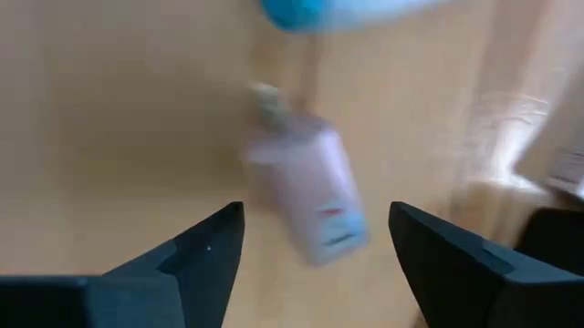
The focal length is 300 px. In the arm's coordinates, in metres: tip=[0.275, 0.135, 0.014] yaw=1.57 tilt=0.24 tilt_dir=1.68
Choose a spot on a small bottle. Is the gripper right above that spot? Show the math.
Small bottle: pixel (306, 197)
Where the gripper would land: (319, 215)
Gap right in the picture ≈ -0.012 m
Gap up in the picture ≈ 0.019 m
Picture right, in the arm's axes = (cos(yaw), sin(yaw)) = (cos(1.57), sin(1.57)) = (0.001, 1.000)
Picture up, in the arm's axes = (-sin(yaw), cos(yaw)) = (-1.000, 0.001)
Move = gap right × picture right + gap up × picture up = -0.012 × (0.001, 1.000) + 0.019 × (-1.000, 0.001) = (-0.019, -0.012) m
Target = tip + move = (0.275, 0.135) + (-0.019, -0.012) = (0.256, 0.123) m
Length of the move = √((-0.019)² + (-0.012)²) = 0.022 m
Lined up (within 0.02 m)? 0.022 ≥ 0.02, so no
